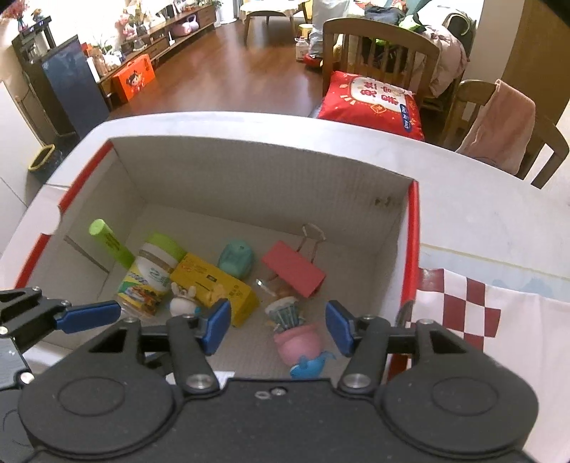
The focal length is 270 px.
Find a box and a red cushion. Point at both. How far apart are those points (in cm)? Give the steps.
Box: at (192, 270), depth ≈ 21.6 cm
Red cushion: at (357, 100), depth ≈ 72.0 cm
Difference across the image ≈ 56.7 cm
Depth difference = 72.0 - 21.6 = 50.4 cm
Straight-line distance = √(difference across the image² + depth difference²) = √(56.7² + 50.4²) = 75.9 cm
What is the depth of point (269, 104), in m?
1.69
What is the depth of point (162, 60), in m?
2.32
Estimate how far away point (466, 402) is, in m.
0.04
